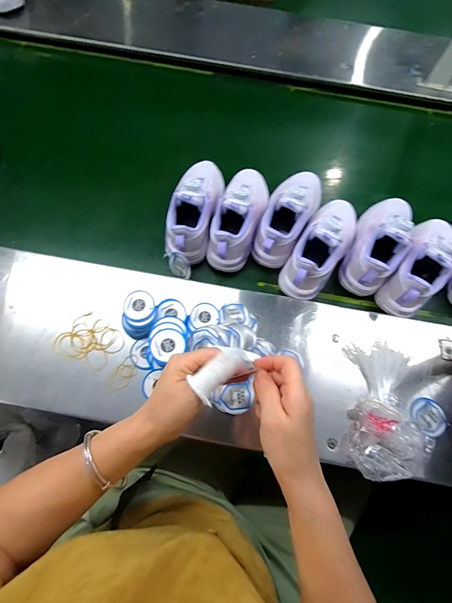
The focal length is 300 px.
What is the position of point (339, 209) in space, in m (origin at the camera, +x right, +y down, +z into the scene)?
(0.209, -0.169, 0.545)

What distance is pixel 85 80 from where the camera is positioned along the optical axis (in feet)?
2.403

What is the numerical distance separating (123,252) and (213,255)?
0.561ft

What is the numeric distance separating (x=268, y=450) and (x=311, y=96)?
0.788m

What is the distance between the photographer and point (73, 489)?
288 mm

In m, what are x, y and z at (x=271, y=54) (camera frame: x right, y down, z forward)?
(0.109, -0.592, 0.713)

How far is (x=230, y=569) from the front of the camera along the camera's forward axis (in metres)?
0.280

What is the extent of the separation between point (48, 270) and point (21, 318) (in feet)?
0.283

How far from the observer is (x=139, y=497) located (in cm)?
41.3

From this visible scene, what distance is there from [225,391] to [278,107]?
68.0cm

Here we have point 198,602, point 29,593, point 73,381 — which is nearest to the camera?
point 29,593

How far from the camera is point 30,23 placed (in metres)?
0.749

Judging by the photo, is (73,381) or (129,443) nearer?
(129,443)

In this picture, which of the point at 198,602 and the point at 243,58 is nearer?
the point at 198,602

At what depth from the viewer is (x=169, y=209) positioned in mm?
493

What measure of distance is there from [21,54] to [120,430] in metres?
0.924

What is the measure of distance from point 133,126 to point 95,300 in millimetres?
511

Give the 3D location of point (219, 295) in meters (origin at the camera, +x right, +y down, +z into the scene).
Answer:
(-0.010, -0.010, 0.496)

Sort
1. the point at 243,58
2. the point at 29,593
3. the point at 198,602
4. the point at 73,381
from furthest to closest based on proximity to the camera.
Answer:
the point at 243,58 > the point at 73,381 > the point at 198,602 > the point at 29,593

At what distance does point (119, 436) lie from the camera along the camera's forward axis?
0.298 meters

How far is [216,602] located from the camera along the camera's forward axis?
0.852ft

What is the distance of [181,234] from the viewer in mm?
460

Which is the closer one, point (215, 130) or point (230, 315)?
point (230, 315)
